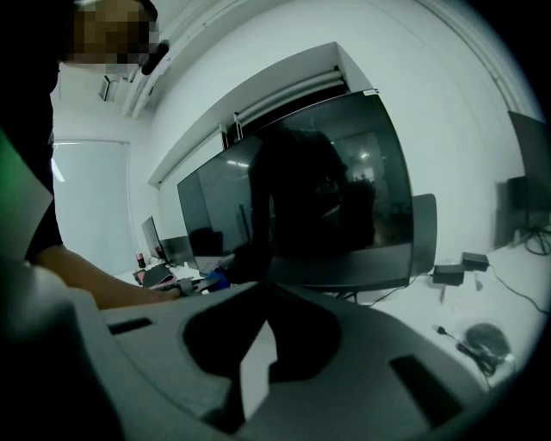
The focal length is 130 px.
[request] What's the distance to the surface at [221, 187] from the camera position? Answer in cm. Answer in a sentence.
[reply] The estimated depth of the surface at [221, 187] from the camera is 30.6 cm.
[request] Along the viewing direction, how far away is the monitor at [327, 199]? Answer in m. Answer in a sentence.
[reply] The camera is separated from the monitor at [327, 199] by 0.208 m.
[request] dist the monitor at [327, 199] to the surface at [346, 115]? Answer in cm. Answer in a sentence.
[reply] As the crow flies, the monitor at [327, 199] to the surface at [346, 115] is 14.9 cm.
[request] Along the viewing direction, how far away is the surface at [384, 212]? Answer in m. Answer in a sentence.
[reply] Along the camera's viewing axis, the surface at [384, 212] is 0.170 m out.
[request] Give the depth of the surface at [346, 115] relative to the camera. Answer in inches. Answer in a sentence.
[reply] The surface at [346, 115] lies at roughly 6.5 in from the camera.
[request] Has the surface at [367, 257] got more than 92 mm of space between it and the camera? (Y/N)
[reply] Y
